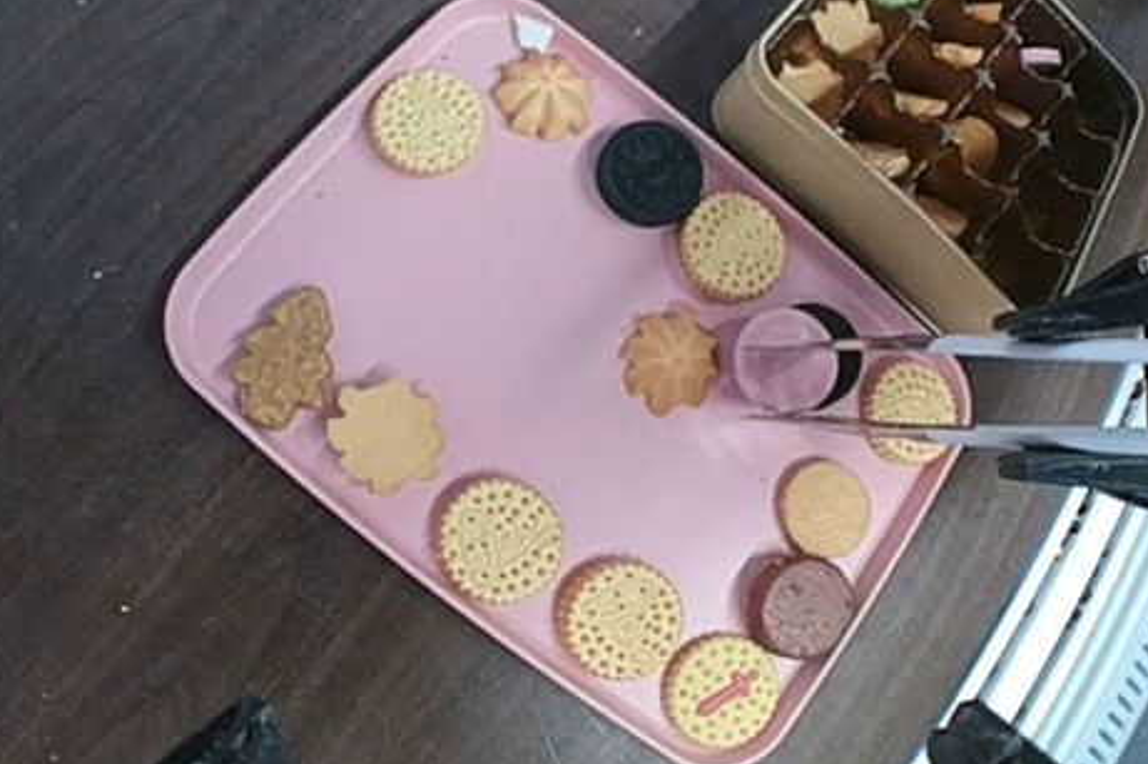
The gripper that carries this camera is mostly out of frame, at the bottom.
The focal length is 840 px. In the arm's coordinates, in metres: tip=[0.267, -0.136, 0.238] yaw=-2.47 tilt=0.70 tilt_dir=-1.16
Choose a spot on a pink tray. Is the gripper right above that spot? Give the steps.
Pink tray: at (489, 284)
Where the gripper would land: (487, 604)
Error right in the picture ≈ -0.002 m
Error up in the picture ≈ 0.126 m
Picture right, in the arm's axes = (cos(yaw), sin(yaw)) = (cos(-2.47), sin(-2.47)) = (-0.783, -0.622)
Picture up, in the arm's axes = (-sin(yaw), cos(yaw)) = (0.622, -0.783)
Move = error right × picture right + error up × picture up = -0.002 × (-0.783, -0.622) + 0.126 × (0.622, -0.783) = (0.080, -0.097) m
Target = tip + move = (0.267, -0.136) + (0.080, -0.097) = (0.347, -0.233) m
Length of the move = √(0.080² + (-0.097)²) = 0.126 m
Lined up (within 0.02 m)? 0.126 ≥ 0.02, so no
